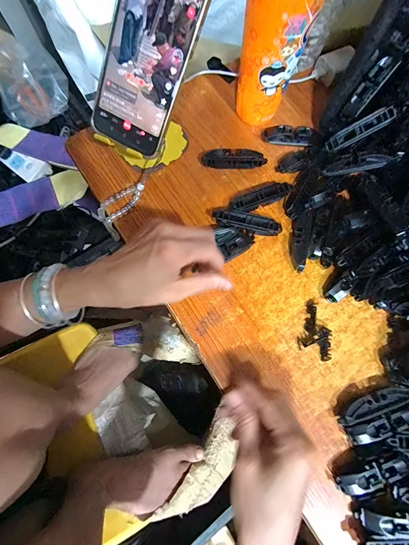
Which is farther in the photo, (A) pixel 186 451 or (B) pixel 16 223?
(B) pixel 16 223

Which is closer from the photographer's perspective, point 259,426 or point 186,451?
point 259,426

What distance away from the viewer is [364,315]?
30.2 centimetres

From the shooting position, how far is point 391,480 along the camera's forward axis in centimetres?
24.0

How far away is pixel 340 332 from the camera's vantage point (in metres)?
0.30

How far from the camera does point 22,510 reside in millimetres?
303

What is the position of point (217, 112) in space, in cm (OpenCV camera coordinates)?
(1.9, -23.2, 38.1)

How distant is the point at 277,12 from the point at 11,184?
743mm

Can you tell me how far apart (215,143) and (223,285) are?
0.23m

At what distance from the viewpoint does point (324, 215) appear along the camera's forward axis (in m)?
0.32

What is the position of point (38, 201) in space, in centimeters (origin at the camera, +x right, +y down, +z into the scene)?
(-43.9, -18.7, 69.7)

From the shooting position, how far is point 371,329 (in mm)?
298

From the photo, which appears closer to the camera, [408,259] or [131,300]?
[131,300]

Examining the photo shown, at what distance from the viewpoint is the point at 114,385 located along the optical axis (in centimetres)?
43.5

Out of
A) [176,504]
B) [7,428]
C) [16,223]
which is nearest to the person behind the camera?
[7,428]

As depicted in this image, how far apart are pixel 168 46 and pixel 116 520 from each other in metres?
0.61

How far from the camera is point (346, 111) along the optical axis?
32.0 centimetres

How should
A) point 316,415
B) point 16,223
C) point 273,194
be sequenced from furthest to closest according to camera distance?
1. point 16,223
2. point 273,194
3. point 316,415

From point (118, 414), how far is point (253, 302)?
0.33 metres

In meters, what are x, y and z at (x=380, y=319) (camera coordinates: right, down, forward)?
(0.202, 0.054, 0.301)

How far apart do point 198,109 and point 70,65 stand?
433mm

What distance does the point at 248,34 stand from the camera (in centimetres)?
27.6

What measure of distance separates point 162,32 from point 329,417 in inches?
16.11
